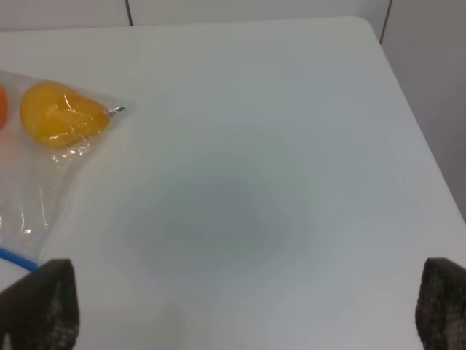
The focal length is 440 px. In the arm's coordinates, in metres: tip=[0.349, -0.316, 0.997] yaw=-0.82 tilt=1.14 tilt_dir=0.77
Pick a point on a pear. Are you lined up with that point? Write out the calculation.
Pear: at (62, 114)
Going straight down, the gripper lands: below the image
Gap right in the image ≈ -0.181 m
Gap up in the image ≈ 0.312 m
Image right, in the arm's axes = (cos(yaw), sin(yaw)) = (cos(-0.82), sin(-0.82)) = (0.682, -0.731)
Image up, in the arm's axes = (-sin(yaw), cos(yaw)) = (0.731, 0.682)
Move = gap right × image right + gap up × image up = -0.181 × (0.682, -0.731) + 0.312 × (0.731, 0.682) = (0.105, 0.345) m
New position = tip + move = (0.349, -0.316) + (0.105, 0.345) = (0.454, 0.029) m
Distance to move = √(0.105² + 0.345²) = 0.361 m
Lined up (within 0.02 m)? 0.361 ≥ 0.02, so no
